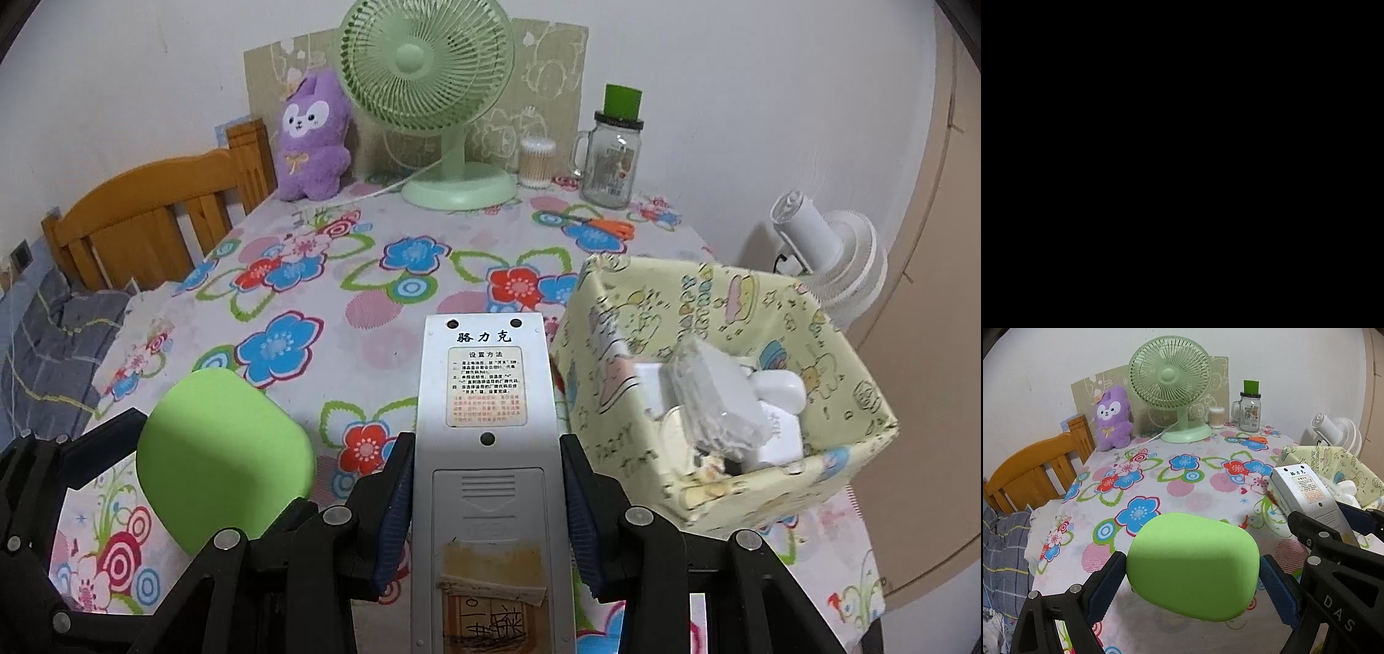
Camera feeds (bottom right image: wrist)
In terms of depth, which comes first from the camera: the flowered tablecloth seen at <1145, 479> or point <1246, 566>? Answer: point <1246, 566>
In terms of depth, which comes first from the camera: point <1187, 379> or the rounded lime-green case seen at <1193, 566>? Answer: rounded lime-green case seen at <1193, 566>
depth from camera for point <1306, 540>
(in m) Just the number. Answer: 0.086
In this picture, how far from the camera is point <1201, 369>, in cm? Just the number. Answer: 34.6
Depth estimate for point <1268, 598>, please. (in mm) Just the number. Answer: 153
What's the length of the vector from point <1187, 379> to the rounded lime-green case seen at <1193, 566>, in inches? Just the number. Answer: 16.3
